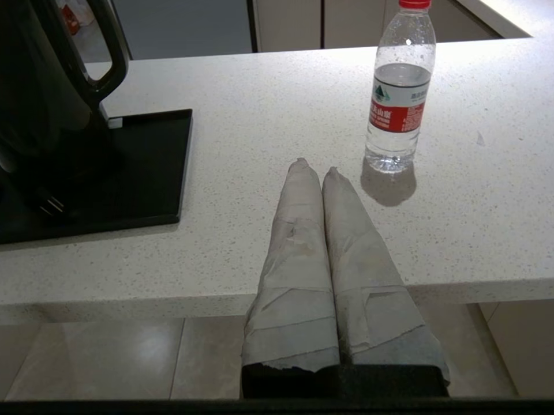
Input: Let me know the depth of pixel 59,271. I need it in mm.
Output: about 387 millimeters
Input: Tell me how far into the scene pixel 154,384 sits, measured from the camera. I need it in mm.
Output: about 1058 millimeters
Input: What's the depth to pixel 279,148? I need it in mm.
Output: about 513 millimeters
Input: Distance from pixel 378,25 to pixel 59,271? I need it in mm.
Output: about 1799 millimeters
